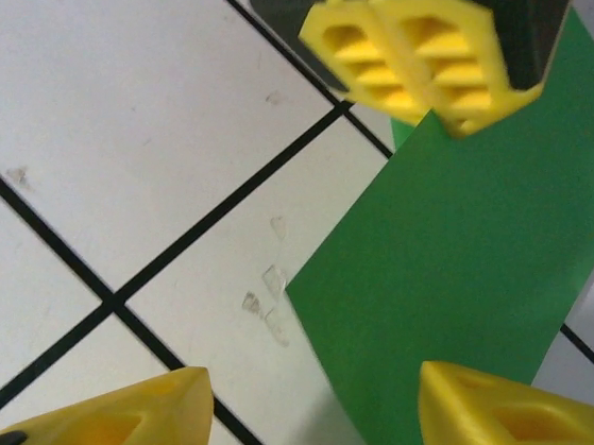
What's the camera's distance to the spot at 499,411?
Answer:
68 mm
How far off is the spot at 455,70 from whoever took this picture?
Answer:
86 mm
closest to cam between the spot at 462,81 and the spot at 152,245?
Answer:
the spot at 462,81
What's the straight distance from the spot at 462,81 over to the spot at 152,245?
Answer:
91 mm
